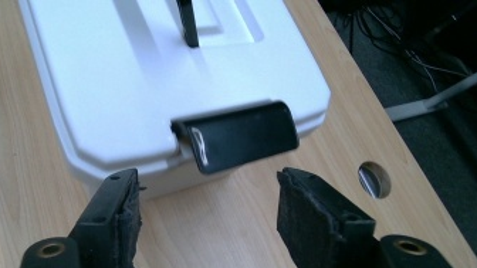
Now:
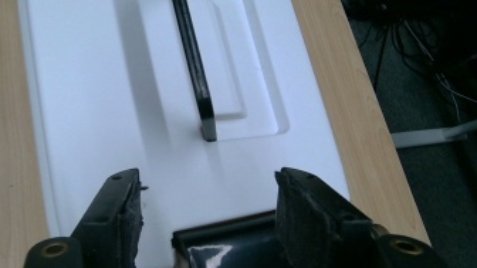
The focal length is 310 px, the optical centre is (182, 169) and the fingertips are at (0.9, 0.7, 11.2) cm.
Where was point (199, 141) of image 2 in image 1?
[184, 47]
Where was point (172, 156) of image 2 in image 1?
[161, 61]
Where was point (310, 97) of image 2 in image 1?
[281, 11]
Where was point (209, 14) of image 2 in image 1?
out of view
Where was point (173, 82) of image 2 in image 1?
[154, 4]
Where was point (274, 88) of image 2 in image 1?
[247, 6]
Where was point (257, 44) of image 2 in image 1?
out of view
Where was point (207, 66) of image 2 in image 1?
out of view
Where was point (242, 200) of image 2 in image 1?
[231, 93]
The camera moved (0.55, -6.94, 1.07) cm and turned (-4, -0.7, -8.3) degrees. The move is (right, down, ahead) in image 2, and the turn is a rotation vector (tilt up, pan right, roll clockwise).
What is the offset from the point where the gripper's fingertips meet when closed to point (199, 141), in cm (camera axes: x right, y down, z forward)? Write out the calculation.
Match in image 1: (184, 47)
Lens distortion: small
Corrected for the turn = (184, 47) rotated by (4, 0.7, 8.3) degrees = (208, 23)
Shift in y = 23 − 141 = -118 px
Pixels from centre = 23 − 169 = -146 px
Depth = (focal length × move down − pixels from centre × move ahead) / shift = (310 × (-6.94) − (-146) × 1.07) / (-118) = (-2151.4 − (-156.22)) / (-118) = -1995.18 / (-118) = 16.9 cm
Right of the camera = (x − centre x) × depth / focal length = (199 − 182) × 16.9 / 310 = 0.9 cm
Down from the camera = (y − centre y) × depth / focal length = (141 − 169) × 16.9 / 310 = -1.5 cm
Offset = (right, down, depth) − fingertips = (0.9, -1.5, 16.9) − (0.9, 0.7, 11.2) = (0.0, -2.2, 5.7) cm
Between the fingers? no
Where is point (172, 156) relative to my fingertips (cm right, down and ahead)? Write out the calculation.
Match in image 1: (161, 61)
Lens distortion: small
Corrected for the turn = (161, 61) rotated by (4, 0.7, 8.3) degrees = (182, 35)
Shift in y = 35 − 156 = -121 px
Pixels from centre = 35 − 169 = -134 px
Depth = (focal length × move down − pixels from centre × move ahead) / shift = (310 × (-6.94) − (-134) × 1.07) / (-121) = (-2151.4 − (-143.38)) / (-121) = -2008.02 / (-121) = 16.6 cm
Right of the camera = (x − centre x) × depth / focal length = (172 − 182) × 16.6 / 310 = -0.5 cm
Down from the camera = (y − centre y) × depth / focal length = (156 − 169) × 16.6 / 310 = -0.7 cm
Offset = (right, down, depth) − fingertips = (-0.5, -0.7, 16.6) − (0.9, 0.7, 11.2) = (-1.4, -1.4, 5.4) cm
Between the fingers? no
